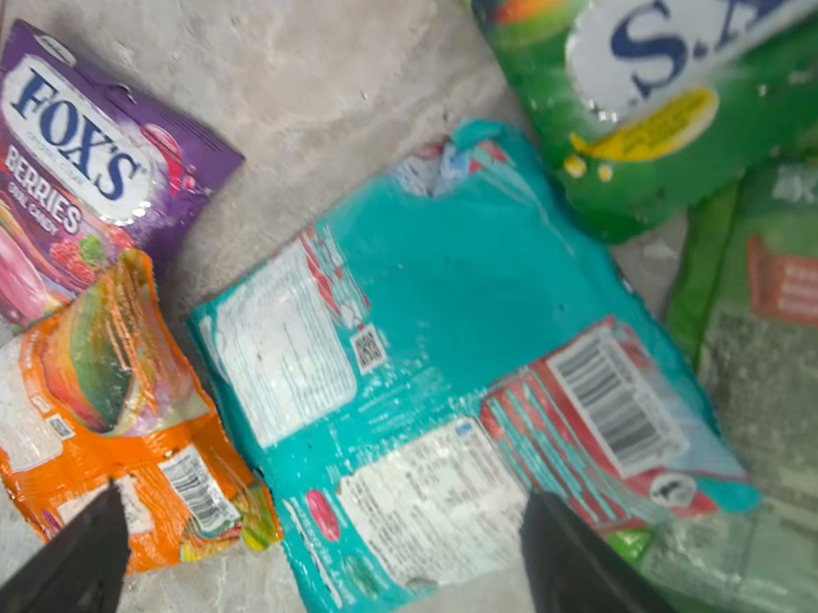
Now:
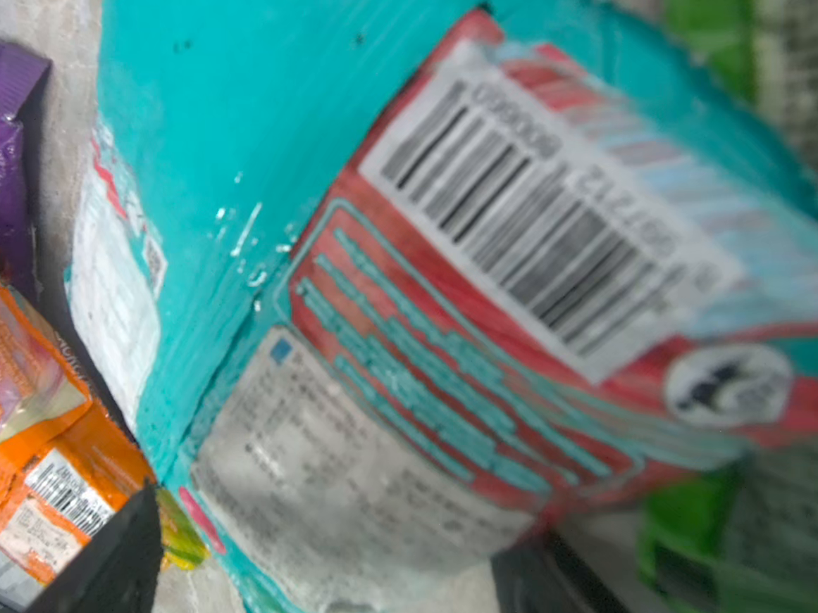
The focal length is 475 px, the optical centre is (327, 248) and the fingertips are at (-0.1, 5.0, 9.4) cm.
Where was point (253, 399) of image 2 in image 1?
[427, 449]
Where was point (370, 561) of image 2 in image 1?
[462, 551]
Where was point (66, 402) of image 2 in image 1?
[197, 410]
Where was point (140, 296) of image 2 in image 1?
[336, 364]
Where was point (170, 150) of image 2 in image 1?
[418, 303]
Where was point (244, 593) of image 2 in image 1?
[333, 569]
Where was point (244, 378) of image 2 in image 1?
[426, 436]
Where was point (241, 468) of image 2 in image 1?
[395, 485]
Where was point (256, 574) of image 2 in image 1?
[363, 555]
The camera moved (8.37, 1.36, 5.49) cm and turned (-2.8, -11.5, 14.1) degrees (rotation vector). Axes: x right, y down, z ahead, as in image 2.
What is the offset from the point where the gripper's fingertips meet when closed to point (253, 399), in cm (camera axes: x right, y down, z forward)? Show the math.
Match in image 1: (427, 449)
Lens distortion: small
Corrected for the turn = (427, 449) rotated by (2.8, 11.5, -14.1) degrees = (576, 392)
Parallax in x = 576 - 253 = 323 px
Pixels from centre = 576 - 327 = 249 px
Depth = (focal length * move right - pixels from centre * move ahead) / parallax = (475 * 8.37 - 249 * 5.49) / 323 = (3975.75 - 1367.01) / 323 = 2608.74 / 323 = 8.1 cm
Right of the camera: about -1.3 cm
Down from the camera: about 2.4 cm
From the fingertips = (right, down, depth) - fingertips = (-1.3, 2.4, 8.1) - (-0.1, 5.0, 9.4) = (-1.2, -2.6, -1.3) cm
Would the fingertips close on that exact spot? no
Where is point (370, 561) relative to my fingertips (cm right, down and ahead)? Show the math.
Match in image 1: (462, 551)
Lens distortion: small
Corrected for the turn = (462, 551) rotated by (2.8, 11.5, -14.1) degrees = (641, 491)
Parallax in x = 641 - 370 = 271 px
Pixels from centre = 641 - 327 = 314 px
Depth = (focal length * move right - pixels from centre * move ahead) / parallax = (475 * 8.37 - 314 * 5.49) / 271 = (3975.75 - 1723.86) / 271 = 2251.89 / 271 = 8.3 cm
Right of the camera: about 0.8 cm
Down from the camera: about 5.2 cm
From the fingertips = (right, down, depth) - fingertips = (0.8, 5.2, 8.3) - (-0.1, 5.0, 9.4) = (0.9, 0.2, -1.1) cm
Would the fingertips close on that exact spot? yes
